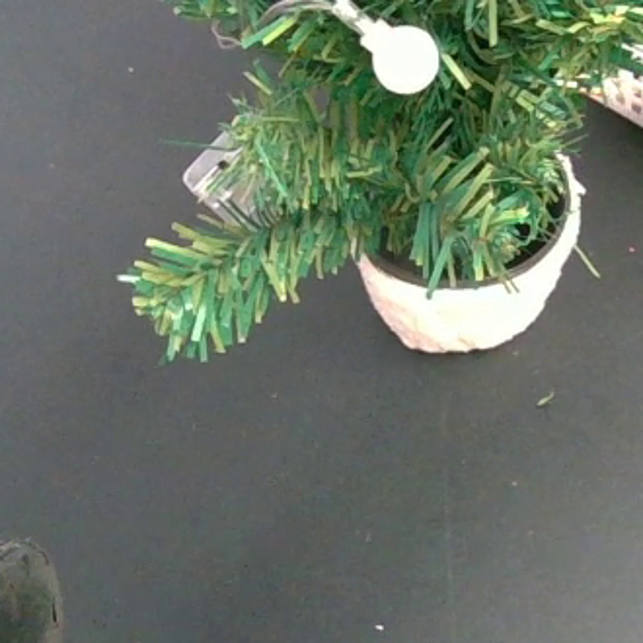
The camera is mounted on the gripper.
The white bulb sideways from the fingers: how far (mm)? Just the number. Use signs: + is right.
-5
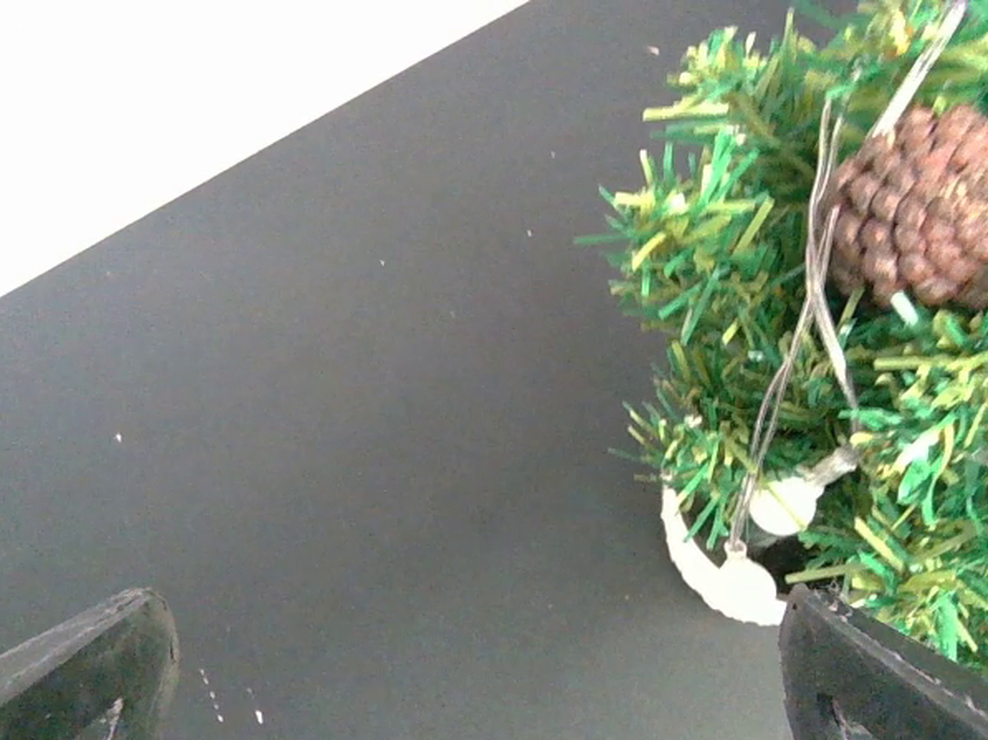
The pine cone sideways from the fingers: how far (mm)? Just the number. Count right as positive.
78
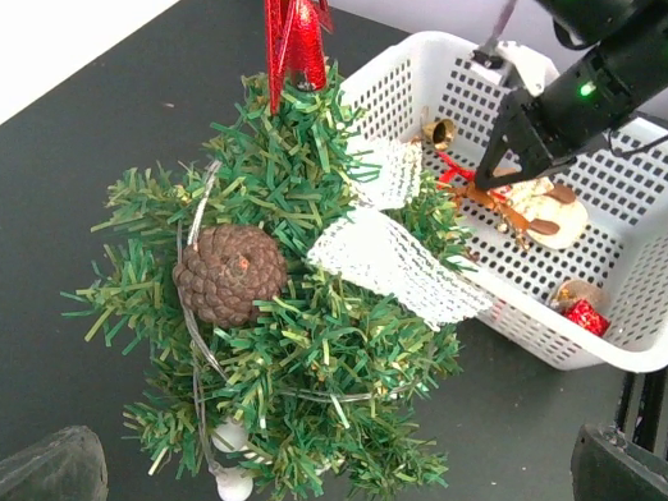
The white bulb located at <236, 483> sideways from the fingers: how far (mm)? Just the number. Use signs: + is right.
-47
